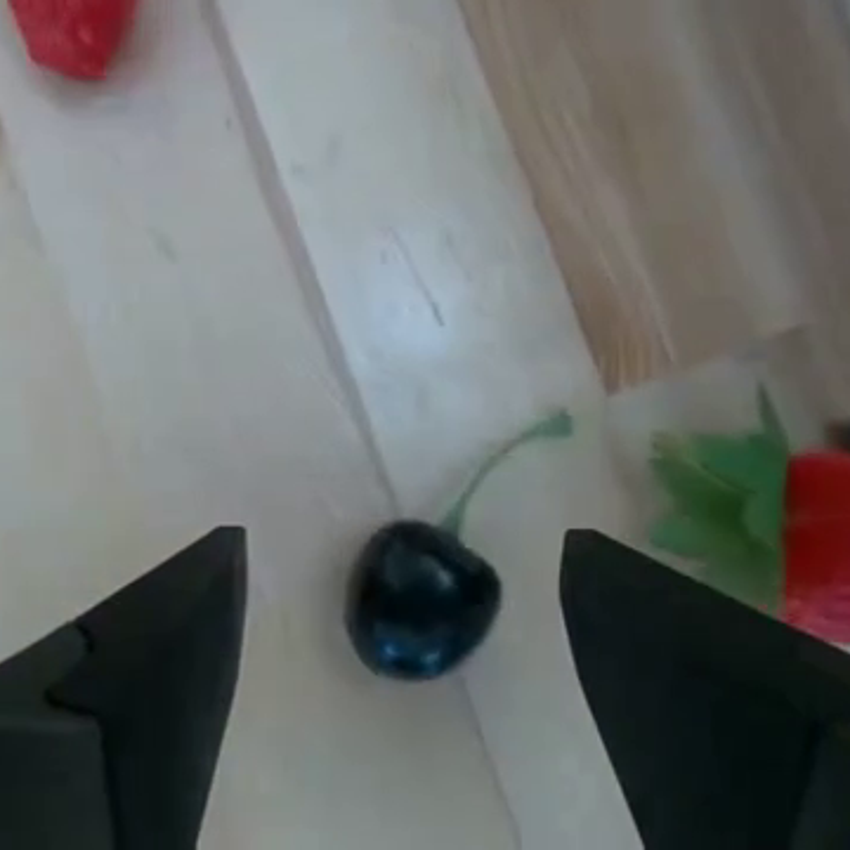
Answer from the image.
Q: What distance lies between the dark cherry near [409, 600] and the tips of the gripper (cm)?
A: 1.7 cm
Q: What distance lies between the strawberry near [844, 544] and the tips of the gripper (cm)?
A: 7.4 cm
